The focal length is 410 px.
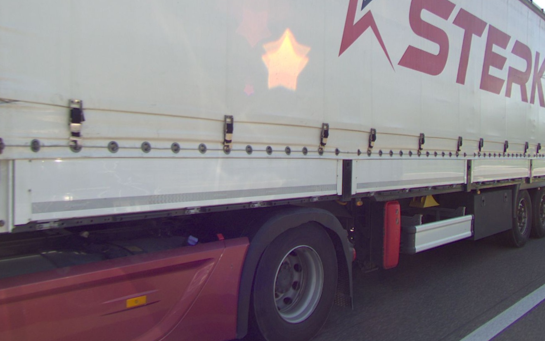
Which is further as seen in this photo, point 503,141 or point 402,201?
point 503,141

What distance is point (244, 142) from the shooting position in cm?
285

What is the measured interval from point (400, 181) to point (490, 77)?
271 cm

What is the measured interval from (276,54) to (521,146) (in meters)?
5.53

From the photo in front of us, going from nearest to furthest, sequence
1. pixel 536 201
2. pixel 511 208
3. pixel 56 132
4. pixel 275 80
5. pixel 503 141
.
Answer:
pixel 56 132 < pixel 275 80 < pixel 503 141 < pixel 511 208 < pixel 536 201

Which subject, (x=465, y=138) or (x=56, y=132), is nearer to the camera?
(x=56, y=132)

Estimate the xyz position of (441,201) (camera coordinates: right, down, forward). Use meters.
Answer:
(2.29, 0.41, 5.85)

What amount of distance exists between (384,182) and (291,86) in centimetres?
149

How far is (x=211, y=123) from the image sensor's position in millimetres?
2597

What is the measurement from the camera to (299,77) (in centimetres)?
316

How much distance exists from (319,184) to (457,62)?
9.72 ft

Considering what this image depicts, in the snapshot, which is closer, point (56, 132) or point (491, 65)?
point (56, 132)

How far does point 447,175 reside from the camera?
5.04 meters

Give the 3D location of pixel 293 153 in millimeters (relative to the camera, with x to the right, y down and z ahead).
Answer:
(151, -125, 3169)

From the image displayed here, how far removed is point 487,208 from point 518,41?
2541 mm

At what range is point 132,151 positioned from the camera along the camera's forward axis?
2.26 meters

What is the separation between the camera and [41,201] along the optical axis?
1.91m

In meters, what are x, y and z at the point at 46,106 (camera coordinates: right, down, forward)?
(-1.12, -0.30, 1.93)

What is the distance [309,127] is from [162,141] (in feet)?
4.34

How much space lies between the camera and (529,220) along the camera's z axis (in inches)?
298

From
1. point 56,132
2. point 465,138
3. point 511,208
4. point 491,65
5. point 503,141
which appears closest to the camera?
point 56,132

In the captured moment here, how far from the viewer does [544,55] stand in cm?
748

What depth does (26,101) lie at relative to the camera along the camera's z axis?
88.9 inches
